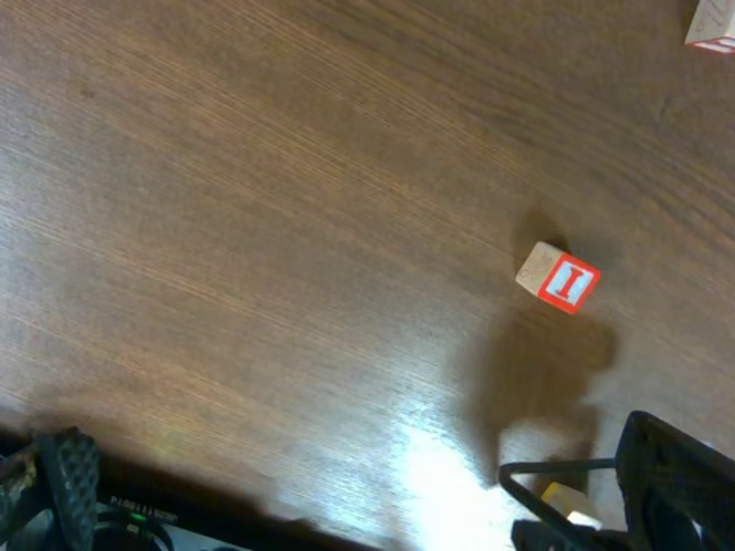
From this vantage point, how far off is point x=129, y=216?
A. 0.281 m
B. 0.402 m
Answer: A
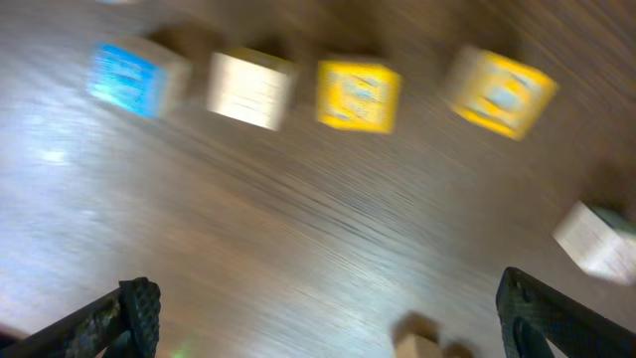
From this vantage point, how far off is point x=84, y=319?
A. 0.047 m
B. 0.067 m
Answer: B
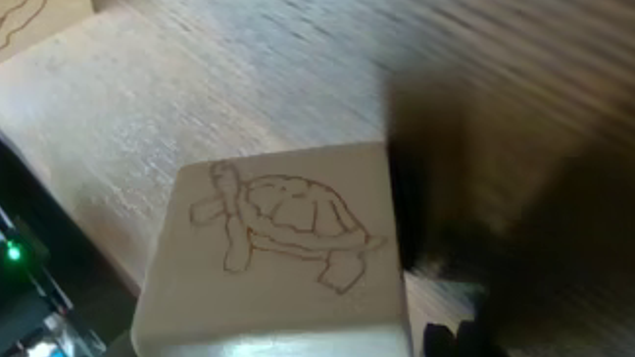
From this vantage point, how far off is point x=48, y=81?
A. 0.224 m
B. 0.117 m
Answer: A
